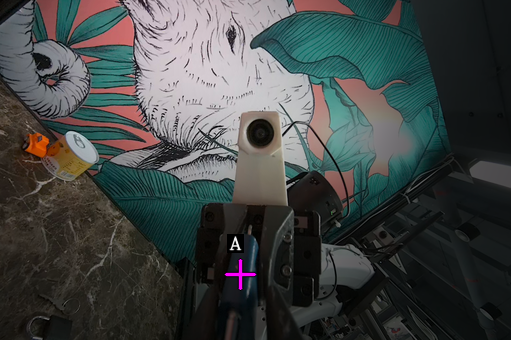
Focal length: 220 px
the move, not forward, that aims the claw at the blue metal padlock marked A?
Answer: I'd say 0.0 in to the right and 0.3 in up.
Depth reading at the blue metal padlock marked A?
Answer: The camera is 3.7 in from the blue metal padlock marked A.
